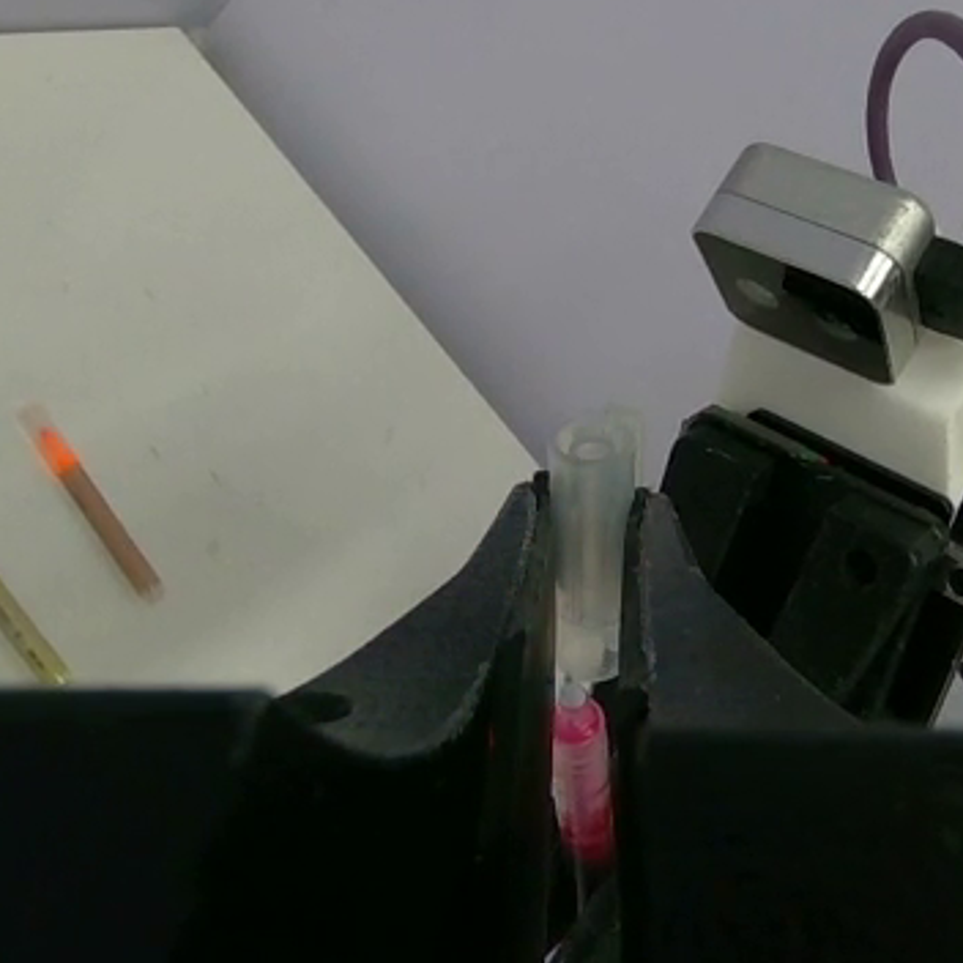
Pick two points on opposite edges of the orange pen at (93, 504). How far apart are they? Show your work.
True size ≈ 12.1 cm
Opposite edges: (28, 411), (157, 597)
Size in pixels = √((157 - 28)² + (597 - 411)²) = 226 px
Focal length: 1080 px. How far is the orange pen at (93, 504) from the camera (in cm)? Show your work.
Depth = focal length · true size / size in pixels = 1080 · 12.1 / 226 = 57.8 cm
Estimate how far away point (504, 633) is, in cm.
9.3
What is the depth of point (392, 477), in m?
0.736
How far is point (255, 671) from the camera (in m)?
0.573
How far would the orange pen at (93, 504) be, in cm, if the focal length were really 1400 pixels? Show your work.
Depth = focal length · true size / size in pixels = 1400 · 12.1 / 226 = 75.0 cm
